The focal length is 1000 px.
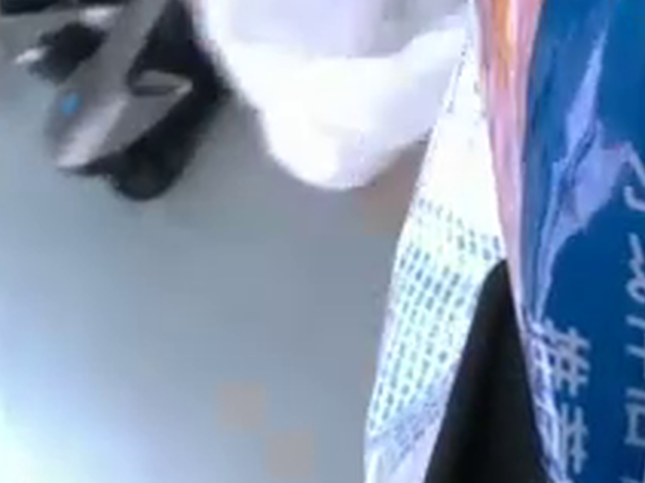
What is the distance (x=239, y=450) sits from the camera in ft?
5.804

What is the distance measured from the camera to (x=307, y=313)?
70.39 inches

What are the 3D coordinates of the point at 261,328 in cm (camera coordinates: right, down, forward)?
(-10.4, 16.0, 185.6)

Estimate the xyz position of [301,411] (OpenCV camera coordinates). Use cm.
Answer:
(-3.2, 28.6, 169.7)

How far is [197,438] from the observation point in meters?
1.860

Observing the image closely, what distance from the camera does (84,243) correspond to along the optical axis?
2.425 m

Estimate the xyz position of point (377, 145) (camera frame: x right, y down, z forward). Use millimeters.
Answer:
(29, -48, 512)

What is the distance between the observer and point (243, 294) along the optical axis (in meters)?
1.933

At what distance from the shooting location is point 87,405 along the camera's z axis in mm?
2151

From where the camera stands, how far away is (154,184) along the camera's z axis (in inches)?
90.96

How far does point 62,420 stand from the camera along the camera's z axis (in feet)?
7.186

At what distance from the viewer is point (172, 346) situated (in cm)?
202.2
